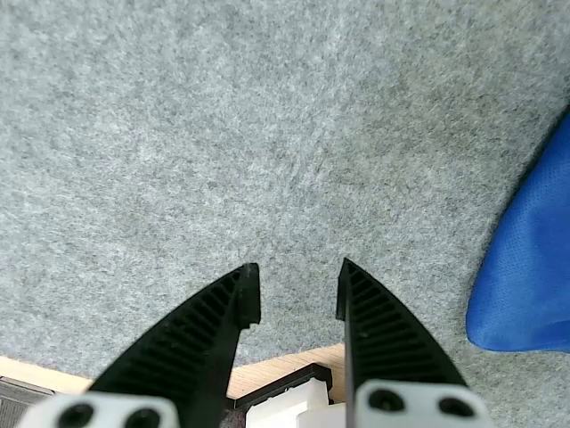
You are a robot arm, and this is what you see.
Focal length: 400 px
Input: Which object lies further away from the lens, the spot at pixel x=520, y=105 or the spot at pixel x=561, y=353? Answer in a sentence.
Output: Between the spot at pixel x=561, y=353 and the spot at pixel x=520, y=105, the one that lies farther from the camera is the spot at pixel x=561, y=353.
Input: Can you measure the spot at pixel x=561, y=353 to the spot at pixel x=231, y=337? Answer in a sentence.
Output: Taking depth into account, the spot at pixel x=561, y=353 and the spot at pixel x=231, y=337 are 23.6 cm apart.
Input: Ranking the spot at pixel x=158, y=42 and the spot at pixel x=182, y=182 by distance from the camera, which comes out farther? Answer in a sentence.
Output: Of the spot at pixel x=158, y=42 and the spot at pixel x=182, y=182, the one with the larger depth is the spot at pixel x=182, y=182.
